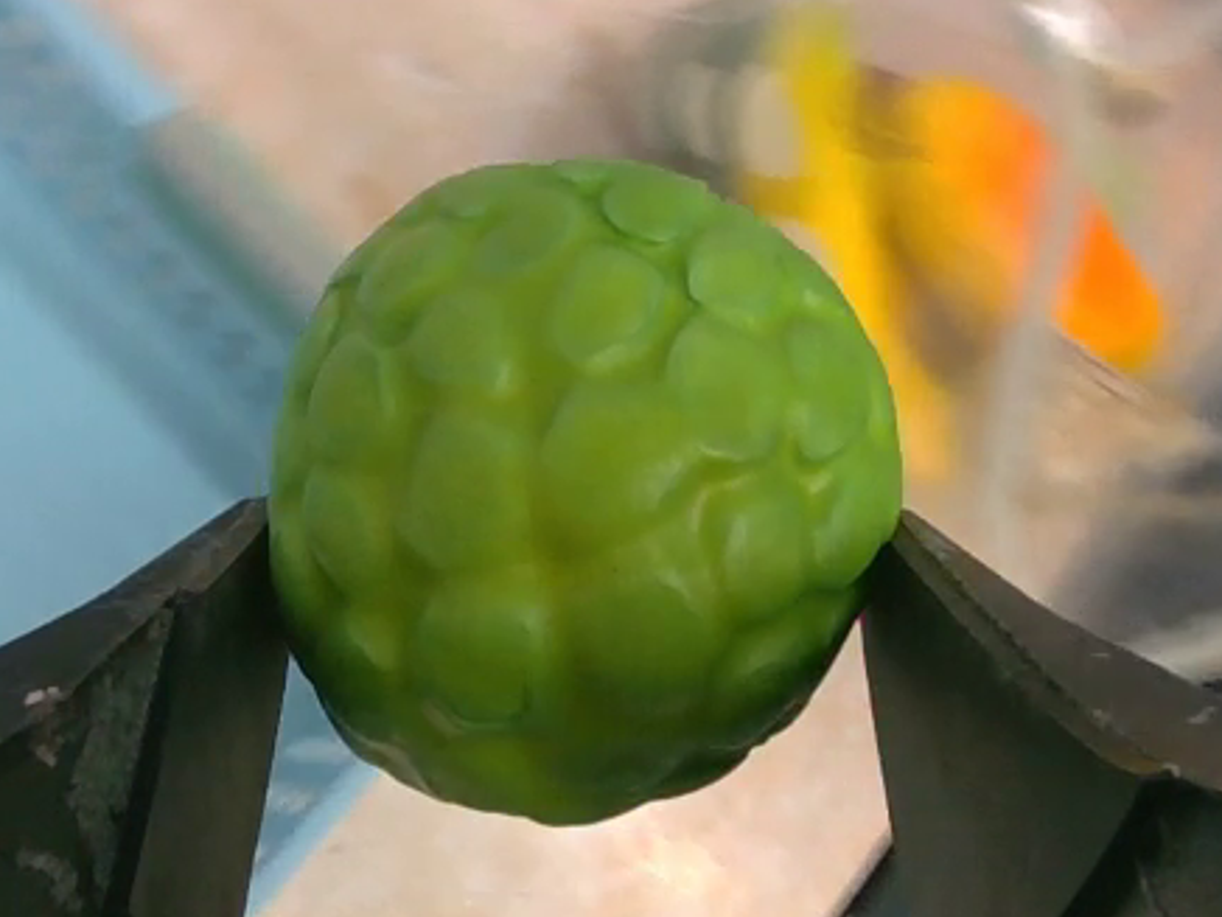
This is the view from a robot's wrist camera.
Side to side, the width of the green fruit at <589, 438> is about 63 millimetres.
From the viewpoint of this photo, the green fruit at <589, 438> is 109 millimetres away.
